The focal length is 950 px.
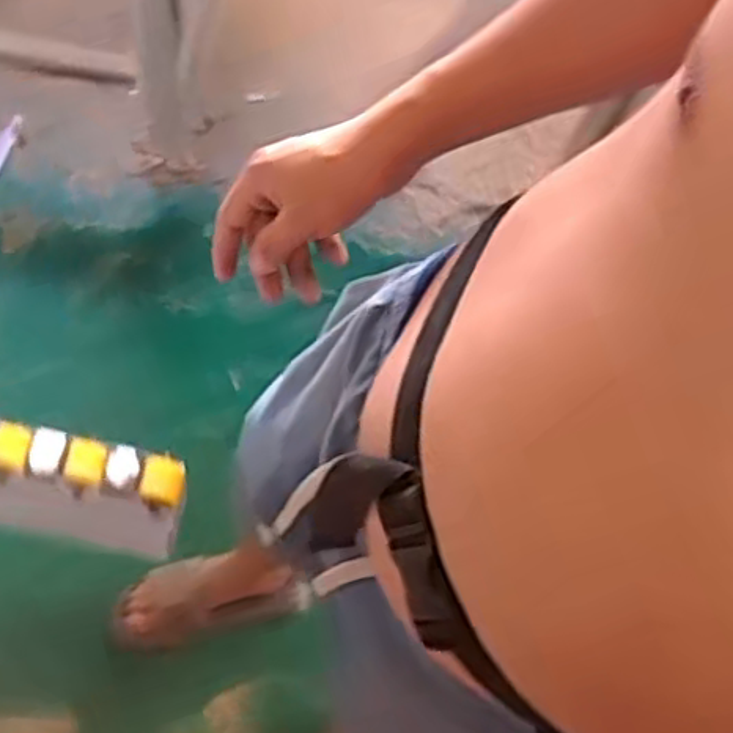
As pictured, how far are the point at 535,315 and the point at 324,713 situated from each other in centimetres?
109.7

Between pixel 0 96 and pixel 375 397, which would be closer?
pixel 375 397

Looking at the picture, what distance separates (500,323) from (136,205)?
136.9 centimetres

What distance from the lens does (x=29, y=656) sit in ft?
4.680

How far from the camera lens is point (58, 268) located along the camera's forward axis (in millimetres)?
1602

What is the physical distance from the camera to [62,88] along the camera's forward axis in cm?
172.2

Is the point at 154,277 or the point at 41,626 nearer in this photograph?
the point at 41,626

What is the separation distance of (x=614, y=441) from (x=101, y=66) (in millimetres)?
1591

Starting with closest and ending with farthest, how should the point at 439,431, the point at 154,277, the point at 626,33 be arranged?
the point at 439,431 → the point at 626,33 → the point at 154,277

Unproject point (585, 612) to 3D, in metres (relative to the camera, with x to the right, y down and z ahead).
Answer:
(0.080, 0.094, 0.375)

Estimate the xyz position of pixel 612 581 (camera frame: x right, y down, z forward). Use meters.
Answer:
(0.086, 0.078, 0.361)

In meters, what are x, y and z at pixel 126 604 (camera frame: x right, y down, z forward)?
(-0.358, 0.355, 1.357)

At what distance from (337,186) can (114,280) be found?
1131 millimetres

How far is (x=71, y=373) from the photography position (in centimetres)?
158.0

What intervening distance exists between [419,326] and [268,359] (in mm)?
1107

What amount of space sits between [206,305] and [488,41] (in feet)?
3.885

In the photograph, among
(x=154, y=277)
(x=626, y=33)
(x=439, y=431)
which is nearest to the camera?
(x=439, y=431)

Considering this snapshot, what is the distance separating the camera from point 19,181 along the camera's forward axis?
1691 mm

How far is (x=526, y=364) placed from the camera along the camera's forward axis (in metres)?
0.405

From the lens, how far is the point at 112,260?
163.6cm

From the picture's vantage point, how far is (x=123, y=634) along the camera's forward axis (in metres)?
1.339

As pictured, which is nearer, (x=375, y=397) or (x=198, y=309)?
(x=375, y=397)

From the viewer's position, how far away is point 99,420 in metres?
1.584
